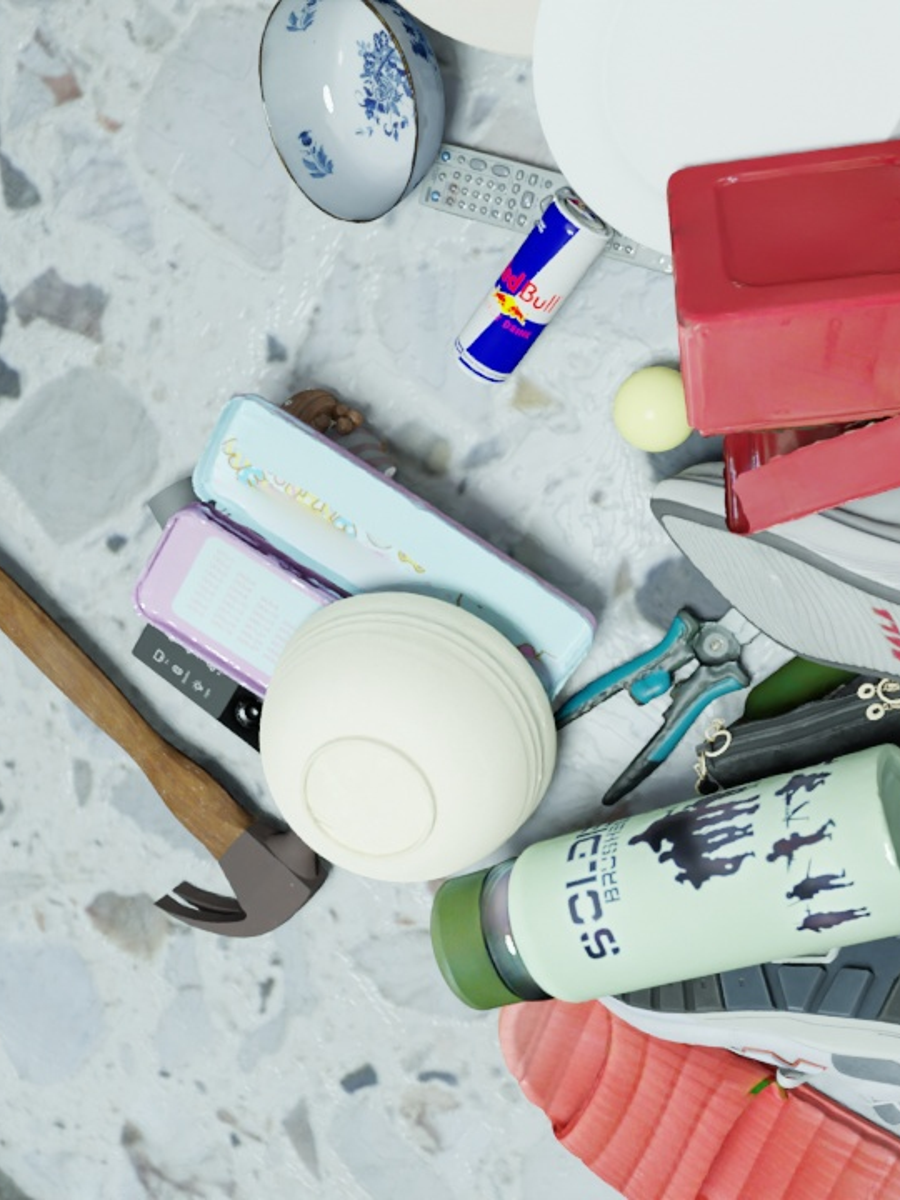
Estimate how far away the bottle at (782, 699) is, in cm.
72.7
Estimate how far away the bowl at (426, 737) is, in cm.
74.2
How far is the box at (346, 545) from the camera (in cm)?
77.1
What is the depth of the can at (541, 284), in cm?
73.0
